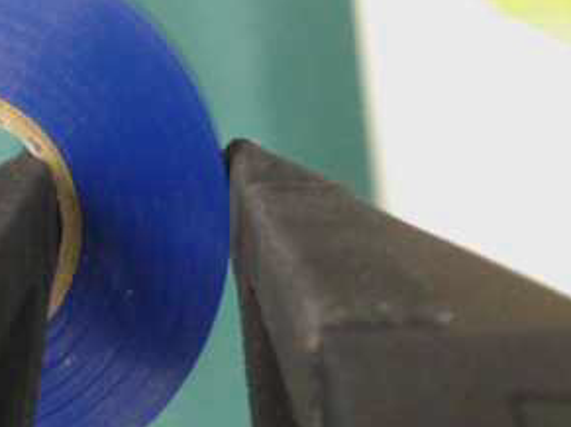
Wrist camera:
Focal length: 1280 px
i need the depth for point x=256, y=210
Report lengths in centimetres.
12.4

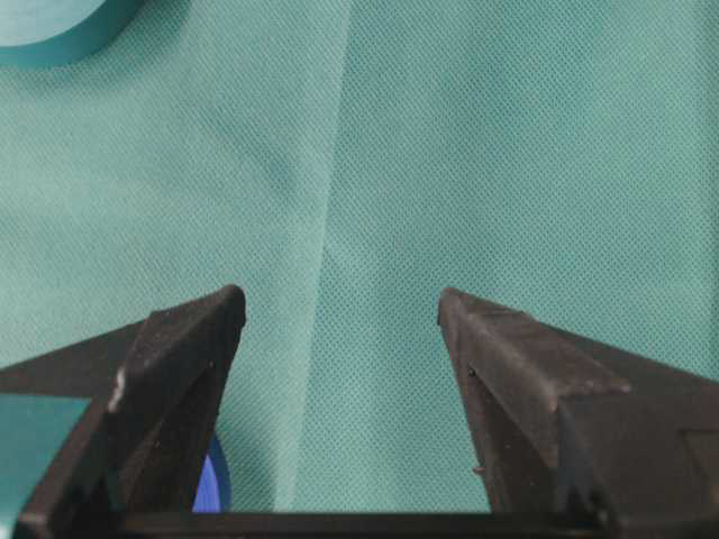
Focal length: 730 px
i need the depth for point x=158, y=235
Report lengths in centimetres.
22.0

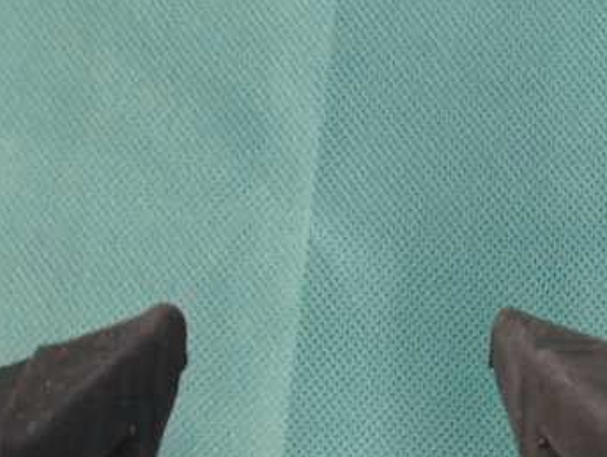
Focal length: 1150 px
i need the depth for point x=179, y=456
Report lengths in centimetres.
21.7

